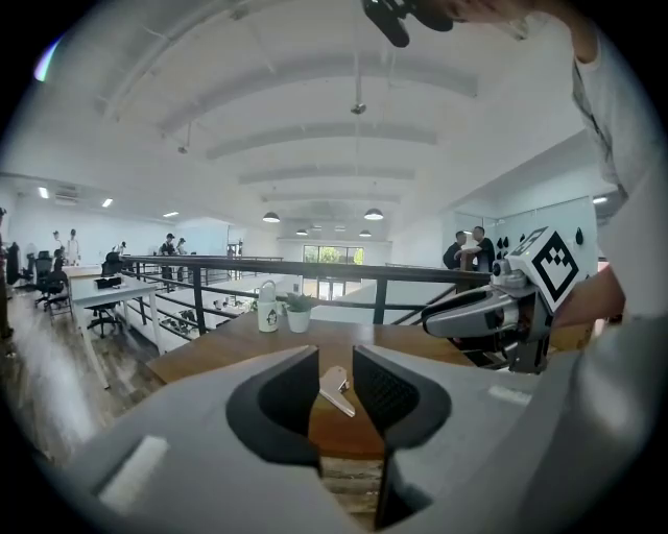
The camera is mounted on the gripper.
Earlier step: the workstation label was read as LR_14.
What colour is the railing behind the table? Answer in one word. Black
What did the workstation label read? LR_14
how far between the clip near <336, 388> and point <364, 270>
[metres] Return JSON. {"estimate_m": 0.623}
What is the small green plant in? A white pot
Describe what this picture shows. A wide-angle view from a gripper over a wooden table by a railing, with a small metallic clip-like object between the jaws, another gripper with a black-and-white marker to the right, and people in a large bright room behind.
